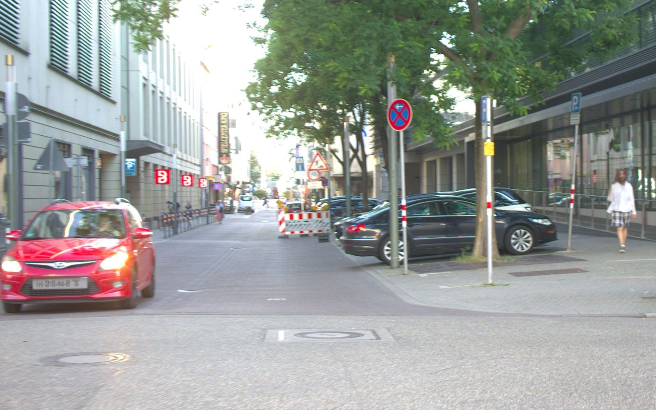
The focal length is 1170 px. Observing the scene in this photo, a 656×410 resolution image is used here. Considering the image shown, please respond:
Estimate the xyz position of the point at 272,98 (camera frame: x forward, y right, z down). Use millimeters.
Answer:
(72847, -3297, -6312)

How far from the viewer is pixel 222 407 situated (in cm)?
800

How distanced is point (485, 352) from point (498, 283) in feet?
24.7

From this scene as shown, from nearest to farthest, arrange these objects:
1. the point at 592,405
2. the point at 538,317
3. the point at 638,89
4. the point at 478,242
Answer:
the point at 592,405 → the point at 538,317 → the point at 478,242 → the point at 638,89

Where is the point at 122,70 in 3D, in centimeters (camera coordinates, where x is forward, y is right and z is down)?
(5010, -870, -555)

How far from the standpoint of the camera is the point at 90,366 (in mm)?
9929

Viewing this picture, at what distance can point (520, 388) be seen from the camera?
337 inches

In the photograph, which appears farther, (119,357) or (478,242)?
(478,242)

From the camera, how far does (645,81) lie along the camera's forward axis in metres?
27.7

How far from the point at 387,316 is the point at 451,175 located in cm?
6161

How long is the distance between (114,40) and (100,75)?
13.9 ft

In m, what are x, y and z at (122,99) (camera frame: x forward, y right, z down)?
(49.22, -8.56, -4.21)

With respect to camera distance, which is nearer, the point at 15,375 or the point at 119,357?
the point at 15,375

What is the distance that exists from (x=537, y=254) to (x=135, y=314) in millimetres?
12508

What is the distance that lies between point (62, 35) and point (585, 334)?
28.0 meters

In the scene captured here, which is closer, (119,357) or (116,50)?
(119,357)

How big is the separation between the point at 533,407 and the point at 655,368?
6.78 ft

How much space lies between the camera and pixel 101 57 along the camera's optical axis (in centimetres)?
4467

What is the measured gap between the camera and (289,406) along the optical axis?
7956 mm

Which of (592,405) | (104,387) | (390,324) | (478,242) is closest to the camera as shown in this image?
(592,405)

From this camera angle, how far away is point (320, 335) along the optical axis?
471 inches

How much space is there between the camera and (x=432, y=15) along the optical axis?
72.3ft

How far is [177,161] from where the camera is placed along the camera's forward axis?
237 ft
